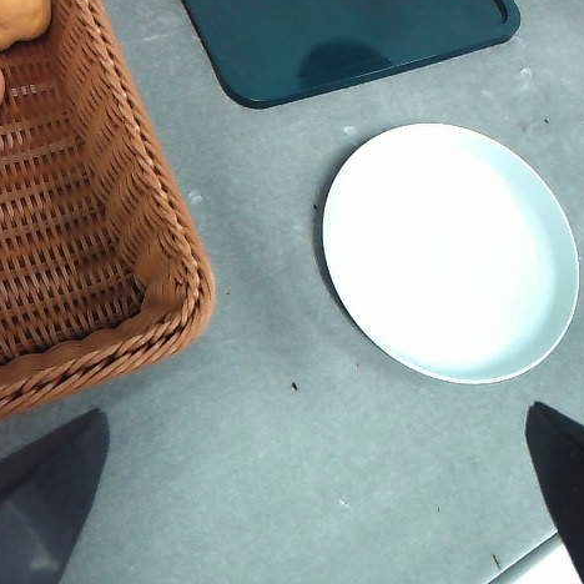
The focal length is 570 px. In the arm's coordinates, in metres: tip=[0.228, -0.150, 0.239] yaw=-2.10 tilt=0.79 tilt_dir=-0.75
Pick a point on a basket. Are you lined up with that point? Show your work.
Basket: pixel (50, 235)
Where the gripper would land, going straight down: (239, 490)
Error right in the picture: about -0.117 m
Error up in the picture: about 0.137 m
Picture right, in the arm's axes = (cos(yaw), sin(yaw)) = (cos(-2.10), sin(-2.10)) = (-0.505, -0.863)
Picture up, in the arm's axes = (-sin(yaw), cos(yaw)) = (0.863, -0.505)
Move = error right * picture right + error up * picture up = -0.117 * (-0.505, -0.863) + 0.137 * (0.863, -0.505) = (0.177, 0.032) m
New position = tip + move = (0.228, -0.150) + (0.177, 0.032) = (0.405, -0.118) m
Length of the move = sqrt(0.177^2 + 0.032^2) = 0.180 m
Lined up (within 0.02 m)? 0.180 >= 0.02, so no
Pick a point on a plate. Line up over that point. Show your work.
Plate: pixel (451, 250)
Where the gripper would land, going straight down: (239, 490)
Error right in the picture: about 0.138 m
Error up in the picture: about 0.157 m
Picture right, in the arm's axes = (cos(yaw), sin(yaw)) = (cos(-2.10), sin(-2.10)) = (-0.505, -0.863)
Picture up, in the arm's axes = (-sin(yaw), cos(yaw)) = (0.863, -0.505)
Move = error right * picture right + error up * picture up = 0.138 * (-0.505, -0.863) + 0.157 * (0.863, -0.505) = (0.066, -0.198) m
New position = tip + move = (0.228, -0.150) + (0.066, -0.198) = (0.294, -0.348) m
Length of the move = sqrt(0.066^2 + (-0.198)^2) = 0.209 m
Lined up before the move (within 0.02 m)? 0.209 >= 0.02, so no
